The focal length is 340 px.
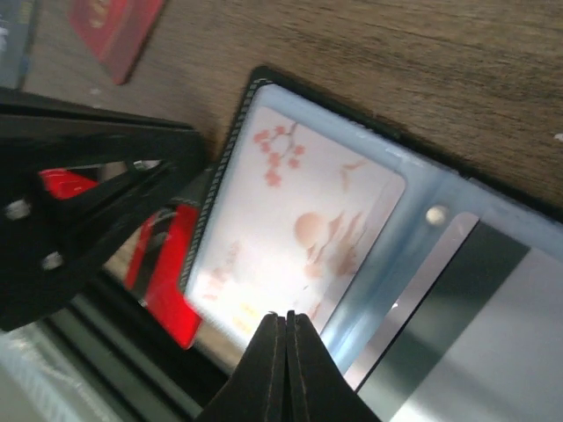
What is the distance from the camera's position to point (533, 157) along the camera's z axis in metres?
0.087

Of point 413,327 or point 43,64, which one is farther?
point 43,64

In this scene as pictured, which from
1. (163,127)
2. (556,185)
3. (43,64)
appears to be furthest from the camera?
(43,64)

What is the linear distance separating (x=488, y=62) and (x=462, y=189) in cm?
3.4

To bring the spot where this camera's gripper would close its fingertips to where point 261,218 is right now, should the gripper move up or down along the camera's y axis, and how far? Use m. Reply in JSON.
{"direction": "up", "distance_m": 0.032}

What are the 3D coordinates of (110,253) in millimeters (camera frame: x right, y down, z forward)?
(-61, 15, 123)

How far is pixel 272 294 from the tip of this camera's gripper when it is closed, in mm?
31

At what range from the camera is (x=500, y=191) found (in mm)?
91

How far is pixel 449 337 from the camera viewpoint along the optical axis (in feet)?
0.314

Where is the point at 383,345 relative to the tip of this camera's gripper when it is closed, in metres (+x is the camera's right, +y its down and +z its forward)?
(0.031, 0.007, 0.010)

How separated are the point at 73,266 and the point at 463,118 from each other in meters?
0.129

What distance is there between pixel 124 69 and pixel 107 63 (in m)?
0.013

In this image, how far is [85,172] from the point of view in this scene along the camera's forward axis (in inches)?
7.51

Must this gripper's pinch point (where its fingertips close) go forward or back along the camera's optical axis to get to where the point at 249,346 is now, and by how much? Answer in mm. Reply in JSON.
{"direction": "back", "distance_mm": 22}

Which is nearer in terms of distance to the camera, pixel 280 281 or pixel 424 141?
pixel 424 141

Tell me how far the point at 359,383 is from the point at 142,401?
140 mm

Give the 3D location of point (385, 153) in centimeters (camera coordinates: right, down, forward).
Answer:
(3.1, -1.7, 9.9)

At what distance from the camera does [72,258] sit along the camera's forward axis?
0.115 meters

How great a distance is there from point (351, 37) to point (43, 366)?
0.951 feet

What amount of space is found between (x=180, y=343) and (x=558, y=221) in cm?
15.8

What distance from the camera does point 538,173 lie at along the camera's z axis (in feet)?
0.285

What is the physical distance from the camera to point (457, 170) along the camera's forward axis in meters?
0.096

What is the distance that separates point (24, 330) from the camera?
0.259 m

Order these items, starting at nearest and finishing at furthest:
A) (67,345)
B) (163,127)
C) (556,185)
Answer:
(556,185), (163,127), (67,345)

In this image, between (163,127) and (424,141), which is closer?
(424,141)

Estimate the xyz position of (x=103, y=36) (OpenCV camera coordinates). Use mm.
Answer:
(-86, -85, 165)

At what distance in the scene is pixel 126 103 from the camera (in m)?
0.165
